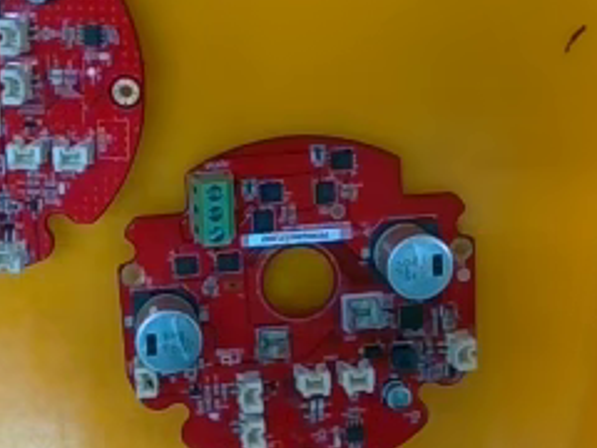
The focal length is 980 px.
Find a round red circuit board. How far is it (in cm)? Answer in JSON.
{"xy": [401, 292], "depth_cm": 23.4}
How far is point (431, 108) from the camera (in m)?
0.242
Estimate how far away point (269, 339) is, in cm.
25.1
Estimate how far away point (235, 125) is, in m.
0.242
